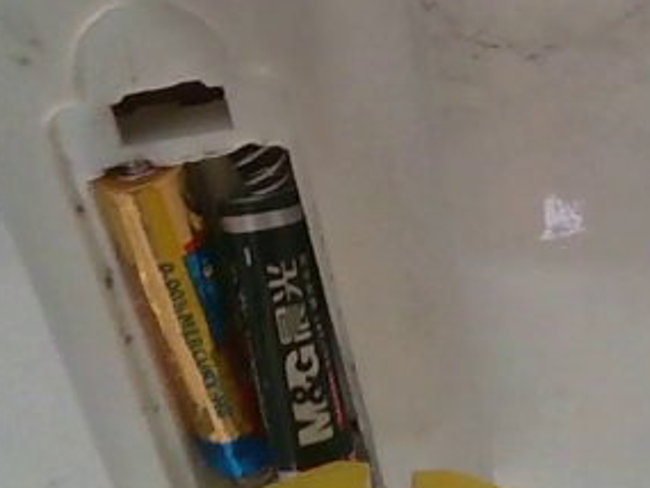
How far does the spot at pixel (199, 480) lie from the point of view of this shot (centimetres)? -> 11.3 centimeters.
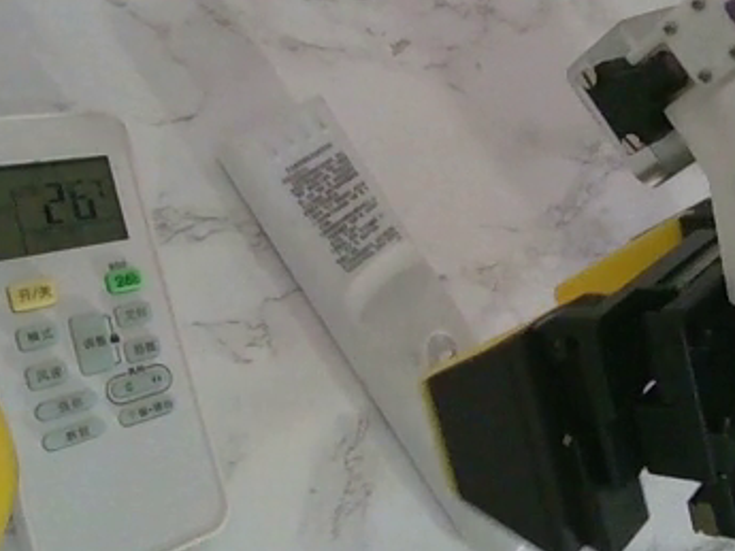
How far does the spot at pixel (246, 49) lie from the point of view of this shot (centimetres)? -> 31.6 centimeters.
